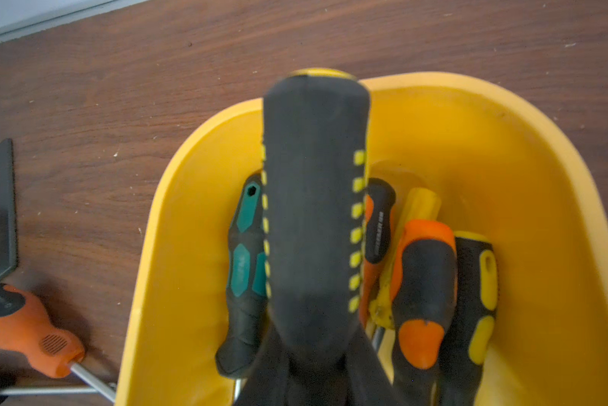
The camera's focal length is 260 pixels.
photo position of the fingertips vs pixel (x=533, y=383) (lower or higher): higher
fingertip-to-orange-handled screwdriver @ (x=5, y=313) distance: 23.1 cm
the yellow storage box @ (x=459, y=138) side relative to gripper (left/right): right
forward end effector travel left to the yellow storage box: 5.5 cm
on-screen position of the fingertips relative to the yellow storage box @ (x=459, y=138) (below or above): below
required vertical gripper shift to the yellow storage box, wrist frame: 5.0 cm up
